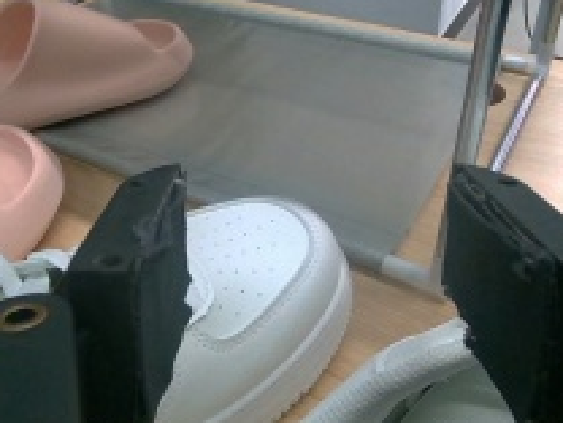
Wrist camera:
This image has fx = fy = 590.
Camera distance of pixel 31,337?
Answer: Approx. 0.063 m.
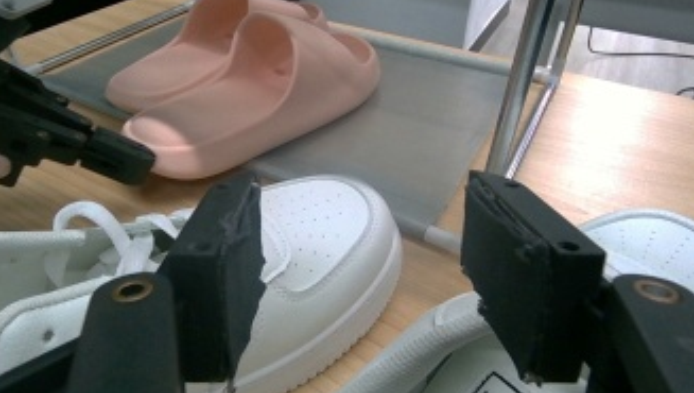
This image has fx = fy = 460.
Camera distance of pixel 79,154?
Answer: Approx. 0.266 m.
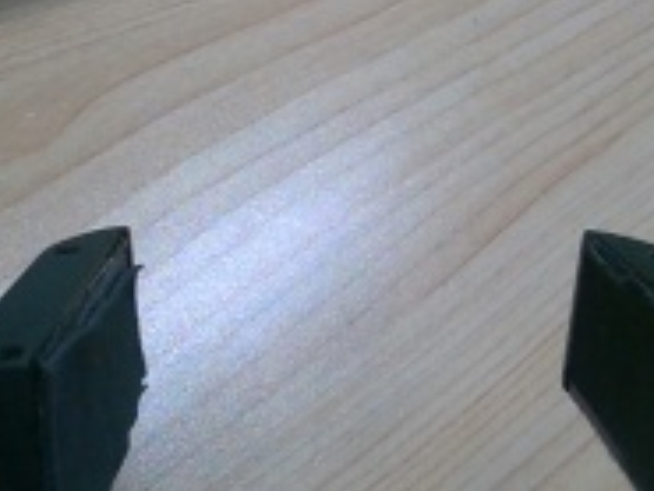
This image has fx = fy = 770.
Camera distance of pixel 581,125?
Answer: Approx. 0.206 m.
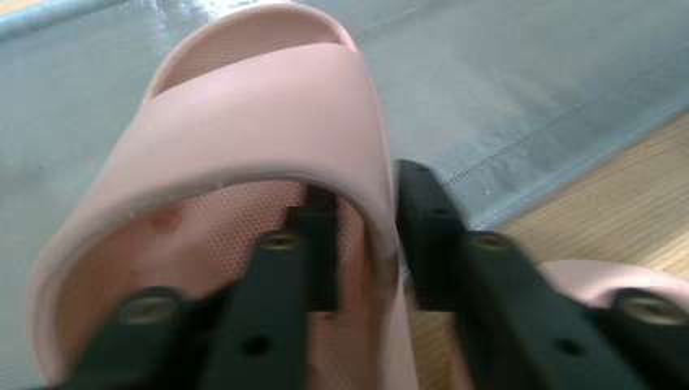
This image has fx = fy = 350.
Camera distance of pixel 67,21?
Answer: Approx. 0.225 m.
